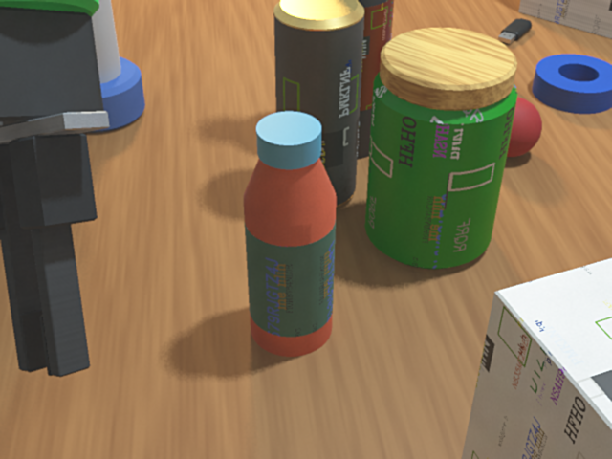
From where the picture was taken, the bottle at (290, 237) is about 15.1 inches away.
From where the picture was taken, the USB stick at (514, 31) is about 29.0 inches away.
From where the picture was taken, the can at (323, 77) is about 18.6 inches away.
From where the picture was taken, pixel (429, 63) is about 17.0 inches away.
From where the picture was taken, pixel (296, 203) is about 14.8 inches away.
